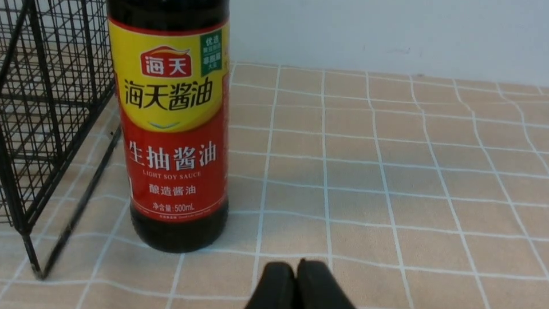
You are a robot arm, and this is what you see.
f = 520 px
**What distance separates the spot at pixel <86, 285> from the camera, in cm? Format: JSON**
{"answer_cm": 32.7}

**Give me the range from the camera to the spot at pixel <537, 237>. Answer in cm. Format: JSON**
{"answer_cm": 40.0}

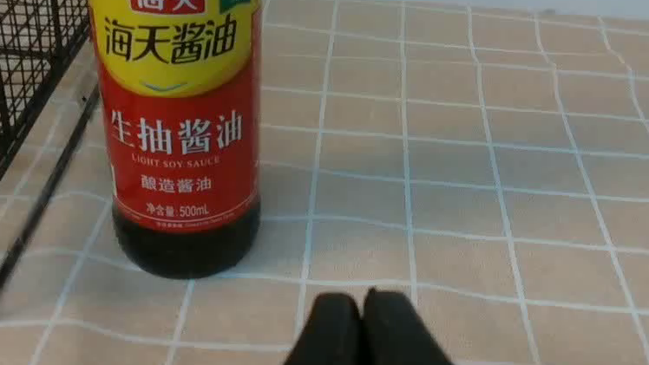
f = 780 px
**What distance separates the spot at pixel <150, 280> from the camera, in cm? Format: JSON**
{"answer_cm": 36.0}

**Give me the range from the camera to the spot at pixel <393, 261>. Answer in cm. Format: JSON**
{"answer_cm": 38.2}

